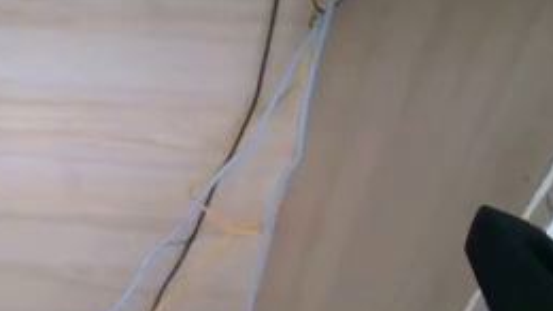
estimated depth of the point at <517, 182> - 18.0 in
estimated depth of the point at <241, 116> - 37.4 in
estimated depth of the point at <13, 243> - 40.9 in
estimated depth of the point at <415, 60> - 25.1 in
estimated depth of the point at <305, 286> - 34.6 in
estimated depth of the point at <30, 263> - 42.1 in
